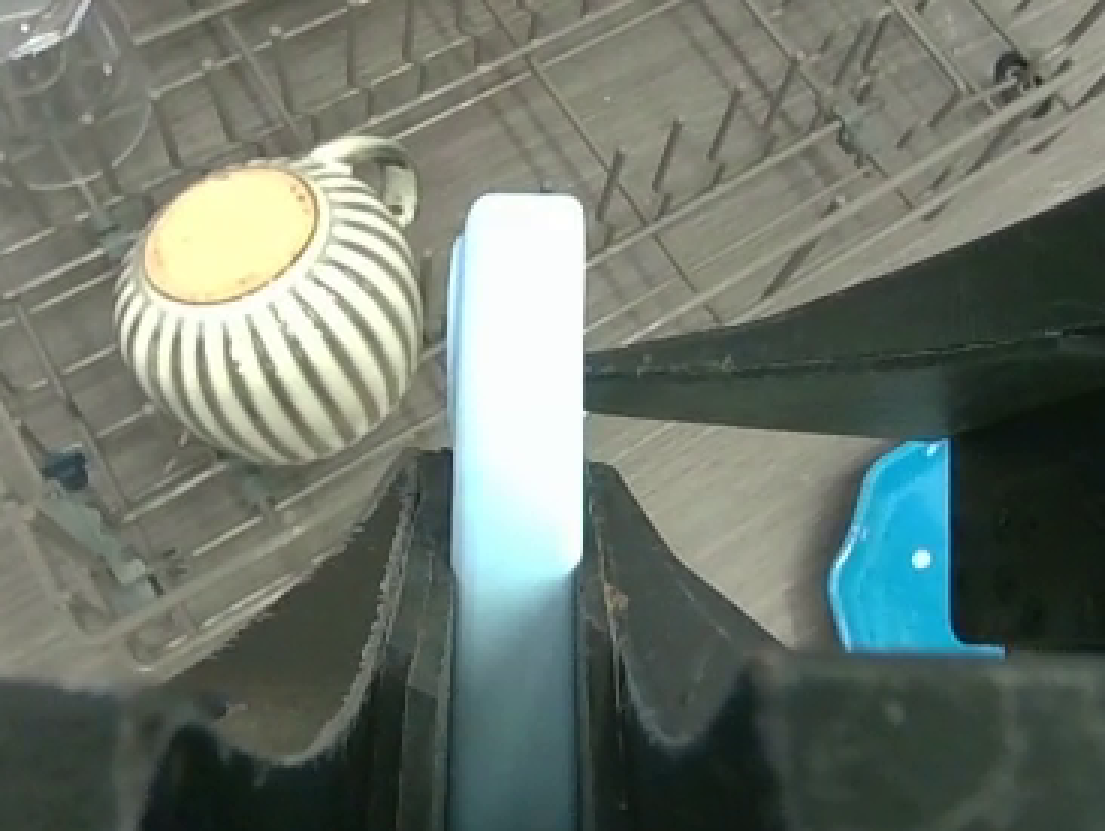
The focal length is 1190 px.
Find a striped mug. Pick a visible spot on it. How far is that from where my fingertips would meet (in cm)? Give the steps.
Where the fingertips would meet: pixel (507, 478), depth ~ 14.9 cm
Striped mug: pixel (267, 294), depth ~ 36.1 cm
Forward = object depth - fingertip depth = 36.1 - 14.9 = 21.2 cm
Right of the fingertips ~ -7.8 cm
Down from the fingertips ~ -3.0 cm
Straight-line distance = sqrt(forward**2 + right**2 + down**2) = sqrt(21.2**2 + (-7.8)**2 + (-3.0)**2) = 22.8 cm
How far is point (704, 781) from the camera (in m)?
0.04
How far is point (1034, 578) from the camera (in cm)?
19.2
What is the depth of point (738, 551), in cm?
49.6
